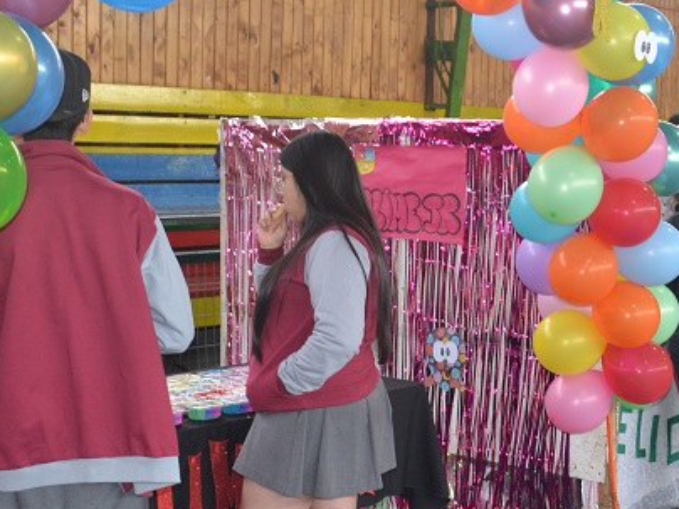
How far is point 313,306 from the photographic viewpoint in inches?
101

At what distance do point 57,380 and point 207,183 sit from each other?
21.2 ft

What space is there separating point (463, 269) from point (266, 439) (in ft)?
4.58

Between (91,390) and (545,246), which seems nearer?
(91,390)

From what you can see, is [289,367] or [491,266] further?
[491,266]

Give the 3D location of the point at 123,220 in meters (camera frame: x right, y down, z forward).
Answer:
(-0.38, -0.06, 2.20)

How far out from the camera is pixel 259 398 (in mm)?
2657

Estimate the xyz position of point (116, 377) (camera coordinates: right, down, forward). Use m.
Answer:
(-0.40, 0.22, 2.21)

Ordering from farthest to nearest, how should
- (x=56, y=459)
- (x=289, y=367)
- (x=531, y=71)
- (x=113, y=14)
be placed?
(x=113, y=14)
(x=531, y=71)
(x=289, y=367)
(x=56, y=459)

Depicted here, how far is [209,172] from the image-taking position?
856 centimetres

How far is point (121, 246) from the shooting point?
7.20 feet

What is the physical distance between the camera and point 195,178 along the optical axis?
8.51 metres

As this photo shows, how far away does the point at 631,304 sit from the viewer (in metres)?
3.34

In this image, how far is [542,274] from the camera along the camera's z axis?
3474 millimetres

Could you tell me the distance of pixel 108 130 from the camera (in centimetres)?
808

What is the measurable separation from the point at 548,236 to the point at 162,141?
532 cm

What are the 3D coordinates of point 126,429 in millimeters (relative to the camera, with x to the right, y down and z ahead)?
(-379, 316, 2200)

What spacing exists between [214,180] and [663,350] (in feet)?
17.9

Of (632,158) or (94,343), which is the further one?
(632,158)

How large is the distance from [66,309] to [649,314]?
1.81 meters

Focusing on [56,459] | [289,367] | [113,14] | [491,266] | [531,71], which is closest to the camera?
[56,459]

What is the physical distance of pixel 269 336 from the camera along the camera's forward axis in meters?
2.69

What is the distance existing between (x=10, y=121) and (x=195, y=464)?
126cm
